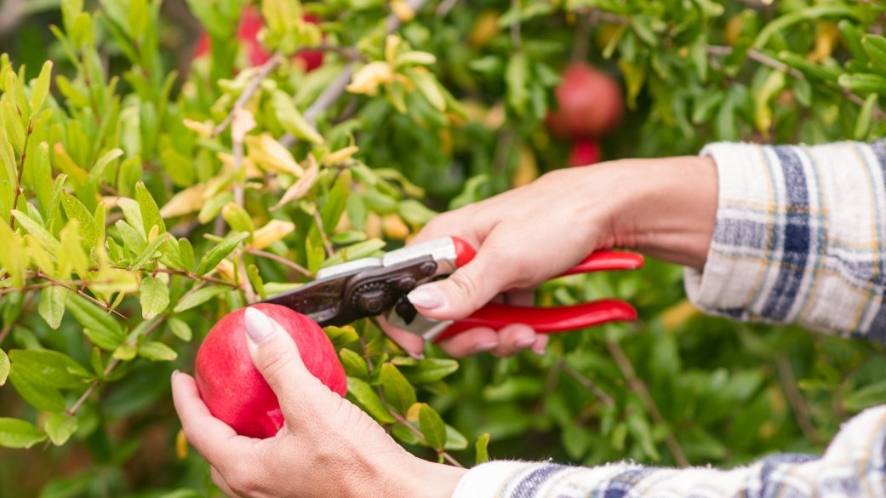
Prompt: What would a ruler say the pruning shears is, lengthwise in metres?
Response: 0.199 meters

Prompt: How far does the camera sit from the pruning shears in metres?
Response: 0.706 meters

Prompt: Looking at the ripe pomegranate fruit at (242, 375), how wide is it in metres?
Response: 0.073 meters

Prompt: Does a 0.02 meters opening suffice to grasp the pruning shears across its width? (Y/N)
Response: N

